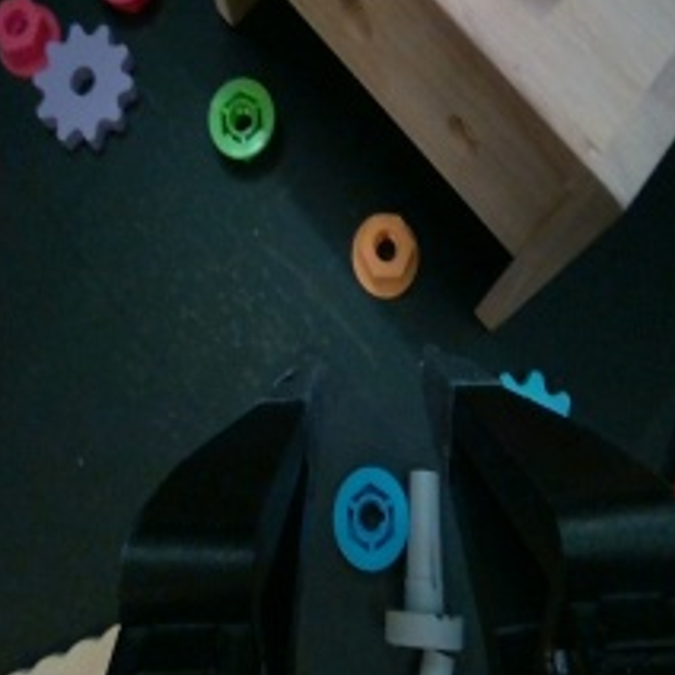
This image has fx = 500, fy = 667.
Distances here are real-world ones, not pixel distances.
How long would a straight line from the spot at pixel (654, 667) to the spot at pixel (144, 479) be? Answer in a sentence.
The direct distance between the spot at pixel (654, 667) and the spot at pixel (144, 479) works out to 0.231 m.

Could you tell me how far apart the spot at pixel (109, 100) and the spot at pixel (11, 329) really are? Answer in a sentence.
From the spot at pixel (109, 100) to the spot at pixel (11, 329) it is 0.105 m.

distance camera the spot at pixel (11, 329)
Answer in a sentence.
The distance between the camera and the spot at pixel (11, 329) comes out to 0.263 m.

Which is nearer to the camera, would you say: the spot at pixel (262, 501) or the spot at pixel (84, 612)? Answer in a sentence.
From the camera's viewpoint, the closer of the spot at pixel (262, 501) and the spot at pixel (84, 612) is the spot at pixel (262, 501).

